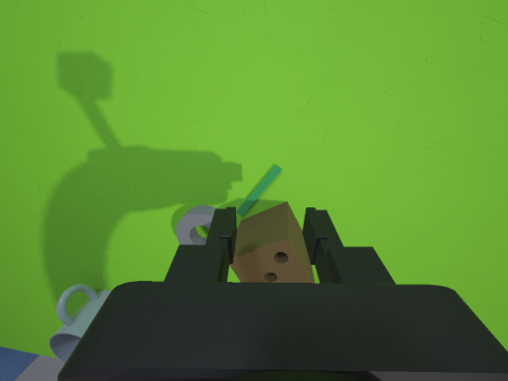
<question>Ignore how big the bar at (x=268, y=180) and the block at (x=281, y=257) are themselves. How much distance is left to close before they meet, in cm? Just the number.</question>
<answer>0.6</answer>
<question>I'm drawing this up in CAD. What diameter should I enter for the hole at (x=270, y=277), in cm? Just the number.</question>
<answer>1.2</answer>
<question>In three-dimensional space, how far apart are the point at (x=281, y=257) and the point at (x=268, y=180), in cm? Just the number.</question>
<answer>8.3</answer>
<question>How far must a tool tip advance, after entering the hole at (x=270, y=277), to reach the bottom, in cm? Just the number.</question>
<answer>0.9</answer>
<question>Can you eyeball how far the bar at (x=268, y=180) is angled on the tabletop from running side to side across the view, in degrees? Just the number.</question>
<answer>53</answer>
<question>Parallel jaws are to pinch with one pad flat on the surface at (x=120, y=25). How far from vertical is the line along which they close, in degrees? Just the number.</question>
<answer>0</answer>
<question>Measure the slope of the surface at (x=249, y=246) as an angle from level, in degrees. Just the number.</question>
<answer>89</answer>
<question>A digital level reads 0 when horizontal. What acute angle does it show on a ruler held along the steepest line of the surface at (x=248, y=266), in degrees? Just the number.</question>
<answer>0</answer>
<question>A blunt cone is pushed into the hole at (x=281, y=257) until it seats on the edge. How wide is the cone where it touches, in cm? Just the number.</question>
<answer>1.3</answer>
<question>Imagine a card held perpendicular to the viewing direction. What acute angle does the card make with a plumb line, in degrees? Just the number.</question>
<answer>67</answer>
